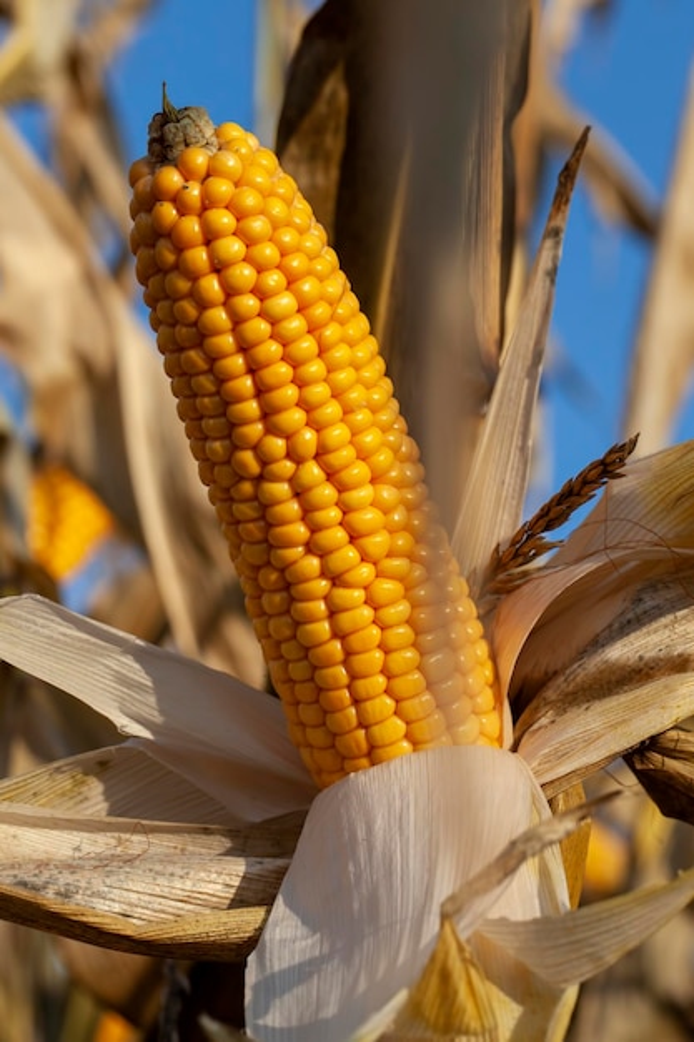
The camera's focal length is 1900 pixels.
<question>I need to know which is nearer the camera, the dried corn leaf at (513, 406) or the white husk leaf at (390, 888).</question>
<answer>the white husk leaf</answer>
<question>I need to know which is nearer the camera, pixel (350, 97) or the corn cob tip.</question>
<answer>the corn cob tip</answer>
<question>I'd like the distance from the camera to pixel (313, 573). Roughly is fine.</question>
<answer>roughly 0.45 m</answer>
<question>In this picture, how far from the camera is pixel (491, 701)? Roughly is fine.</question>
<answer>roughly 0.46 m</answer>
<question>depth from camera for pixel (155, 889)
Roughly is fine.</question>
<answer>roughly 0.44 m</answer>
<question>I need the actual distance from the dried corn leaf at (513, 406) to the corn cob tip at (178, 132), not the on-screen one. Roughly is fine.</question>
<answer>roughly 0.12 m</answer>
